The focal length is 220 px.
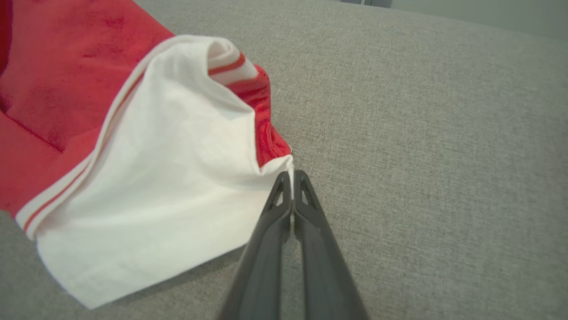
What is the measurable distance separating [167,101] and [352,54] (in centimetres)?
15.3

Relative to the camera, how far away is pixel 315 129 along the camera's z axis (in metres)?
0.149

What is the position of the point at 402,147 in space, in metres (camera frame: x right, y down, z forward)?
(0.077, -0.007, 0.140)

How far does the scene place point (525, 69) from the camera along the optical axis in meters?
0.171

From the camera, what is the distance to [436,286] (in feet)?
0.352

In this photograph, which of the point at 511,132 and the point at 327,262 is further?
the point at 511,132

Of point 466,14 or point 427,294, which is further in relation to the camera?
point 466,14

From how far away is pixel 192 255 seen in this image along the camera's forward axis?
0.107 metres

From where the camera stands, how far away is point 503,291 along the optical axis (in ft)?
0.342

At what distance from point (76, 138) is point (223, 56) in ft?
0.358

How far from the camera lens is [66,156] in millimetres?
118

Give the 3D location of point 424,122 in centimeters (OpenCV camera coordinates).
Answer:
(9.7, -2.5, 14.9)

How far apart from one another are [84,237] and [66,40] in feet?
0.392

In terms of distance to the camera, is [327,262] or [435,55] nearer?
[327,262]

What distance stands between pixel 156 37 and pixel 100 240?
0.452 feet

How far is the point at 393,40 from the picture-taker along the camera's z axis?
191mm

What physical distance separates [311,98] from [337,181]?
6.6 centimetres

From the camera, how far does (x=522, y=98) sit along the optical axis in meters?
0.156

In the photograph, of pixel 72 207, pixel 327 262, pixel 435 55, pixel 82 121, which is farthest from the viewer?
pixel 435 55

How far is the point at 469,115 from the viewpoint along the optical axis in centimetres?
15.0

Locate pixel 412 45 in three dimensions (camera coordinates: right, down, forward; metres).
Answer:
(0.113, -0.099, 0.187)

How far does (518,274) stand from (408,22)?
218 millimetres

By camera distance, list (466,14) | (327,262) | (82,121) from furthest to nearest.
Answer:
(466,14) → (82,121) → (327,262)
